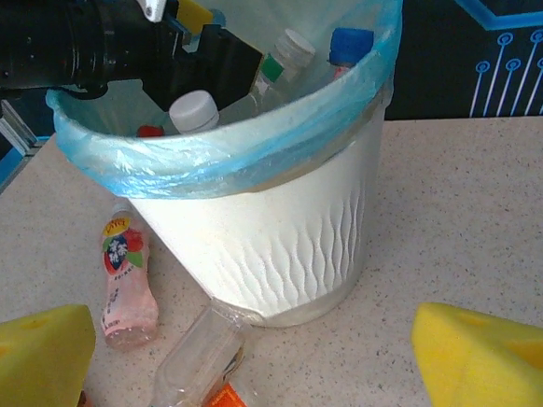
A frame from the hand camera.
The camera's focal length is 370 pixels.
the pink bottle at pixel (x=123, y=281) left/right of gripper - Left
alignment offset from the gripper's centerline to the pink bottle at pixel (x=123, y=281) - Left 14.9 centimeters and down 22.3 centimeters
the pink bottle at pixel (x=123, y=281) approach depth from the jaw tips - 27.2 centimeters
